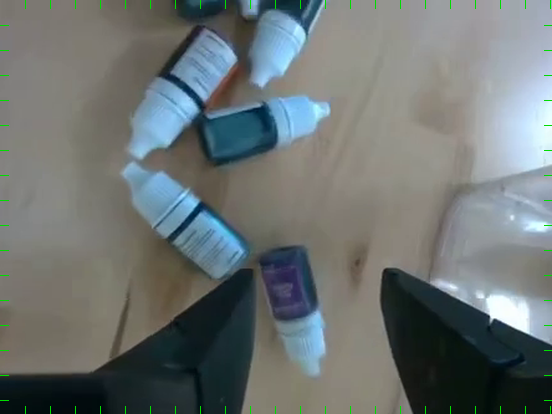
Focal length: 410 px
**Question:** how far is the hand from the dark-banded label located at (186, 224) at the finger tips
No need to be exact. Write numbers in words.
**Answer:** Five centimetres.

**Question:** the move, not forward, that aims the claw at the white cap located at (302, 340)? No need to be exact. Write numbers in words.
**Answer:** Left: one centimetre and down: three centimetres.

